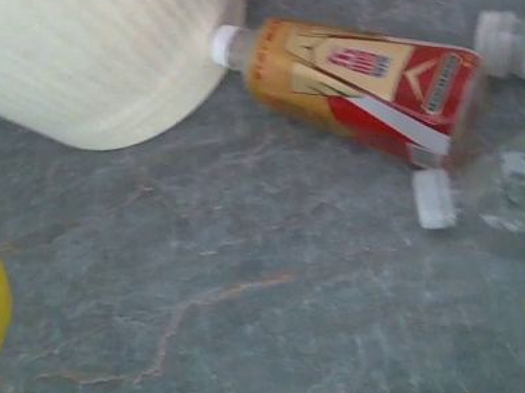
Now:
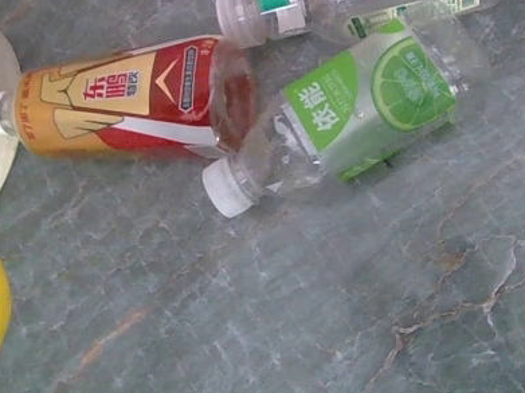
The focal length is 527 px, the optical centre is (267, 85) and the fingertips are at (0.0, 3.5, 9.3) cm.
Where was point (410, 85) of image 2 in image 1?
out of view
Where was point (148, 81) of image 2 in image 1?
[398, 70]
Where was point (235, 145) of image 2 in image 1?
[451, 163]
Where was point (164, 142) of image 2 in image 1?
[390, 132]
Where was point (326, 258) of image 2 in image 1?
[501, 308]
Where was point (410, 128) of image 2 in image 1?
out of view
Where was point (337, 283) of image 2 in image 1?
[505, 337]
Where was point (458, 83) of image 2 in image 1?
out of view
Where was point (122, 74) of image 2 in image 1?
[373, 54]
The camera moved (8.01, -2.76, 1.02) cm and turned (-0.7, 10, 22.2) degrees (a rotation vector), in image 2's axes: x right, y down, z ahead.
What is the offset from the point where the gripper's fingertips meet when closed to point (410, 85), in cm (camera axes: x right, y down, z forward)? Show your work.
In image 1: out of view, so can't triangulate
Estimated depth: about 25.8 cm
Right of the camera = (x - centre x) * depth / focal length = (410 - 267) * 25.8 / 527 = 7.0 cm
Down from the camera = (y - centre y) * depth / focal length = (85 - 85) * 25.8 / 527 = 0.0 cm
From the fingertips = (right, down, depth) - fingertips = (7.0, 0.0, 25.8) - (0.0, 3.5, 9.3) = (7.0, -3.5, 16.5) cm
If I closed now, would that point be between the fingertips? no
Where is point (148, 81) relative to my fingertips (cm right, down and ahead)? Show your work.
In image 1: (398, 70)
Lens distortion: small
Corrected for the turn = (398, 70) rotated by (0.7, -10, -22.2) degrees = (290, 34)
Parallax in x = 290 - 148 = 142 px
Pixels from centre = 290 - 267 = 23 px
Depth = (focal length * move right - pixels from centre * move ahead) / parallax = (527 * 8.01 - 23 * 1.02) / 142 = (4221.27 - 23.46) / 142 = 4197.81 / 142 = 29.6 cm
Right of the camera = (x - centre x) * depth / focal length = (148 - 267) * 29.6 / 527 = -6.7 cm
Down from the camera = (y - centre y) * depth / focal length = (81 - 85) * 29.6 / 527 = -0.2 cm
From the fingertips = (right, down, depth) - fingertips = (-6.7, -0.2, 29.6) - (0.0, 3.5, 9.3) = (-6.7, -3.7, 20.3) cm
If I closed now, would that point be between the fingertips? no
